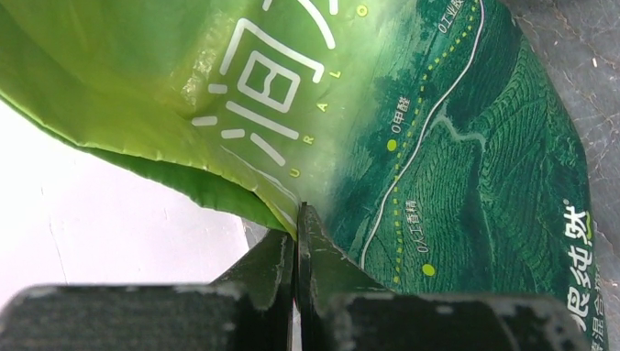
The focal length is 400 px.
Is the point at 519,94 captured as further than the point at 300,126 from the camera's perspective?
Yes

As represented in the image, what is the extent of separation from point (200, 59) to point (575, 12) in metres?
0.239

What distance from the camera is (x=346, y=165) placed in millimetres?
158

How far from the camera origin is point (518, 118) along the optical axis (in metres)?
0.179

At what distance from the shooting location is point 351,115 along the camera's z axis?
15.8cm

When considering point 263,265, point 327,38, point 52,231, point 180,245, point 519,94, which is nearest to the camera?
point 263,265

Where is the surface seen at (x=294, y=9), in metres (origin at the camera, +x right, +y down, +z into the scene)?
(-0.006, -0.064, 0.150)

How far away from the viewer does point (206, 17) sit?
14.1cm

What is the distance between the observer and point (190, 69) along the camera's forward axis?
13.8cm

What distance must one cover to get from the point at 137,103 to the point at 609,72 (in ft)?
0.879

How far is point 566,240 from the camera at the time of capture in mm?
173

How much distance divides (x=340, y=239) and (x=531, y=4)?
0.727 feet

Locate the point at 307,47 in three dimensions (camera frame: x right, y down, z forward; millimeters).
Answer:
(-1, -50, 152)

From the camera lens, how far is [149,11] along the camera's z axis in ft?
0.433

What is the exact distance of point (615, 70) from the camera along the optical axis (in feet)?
0.779

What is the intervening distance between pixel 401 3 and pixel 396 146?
0.194 ft

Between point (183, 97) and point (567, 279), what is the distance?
0.558 feet

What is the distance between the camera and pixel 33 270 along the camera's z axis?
0.442 m

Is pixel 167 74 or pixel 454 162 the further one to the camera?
pixel 454 162

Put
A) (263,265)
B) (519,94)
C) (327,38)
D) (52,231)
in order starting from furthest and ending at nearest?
(52,231) → (519,94) → (327,38) → (263,265)

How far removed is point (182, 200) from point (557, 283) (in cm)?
48.3

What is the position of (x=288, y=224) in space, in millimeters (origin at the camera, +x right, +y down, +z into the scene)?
(-7, 15, 121)

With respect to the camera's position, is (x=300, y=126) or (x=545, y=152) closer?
(x=300, y=126)
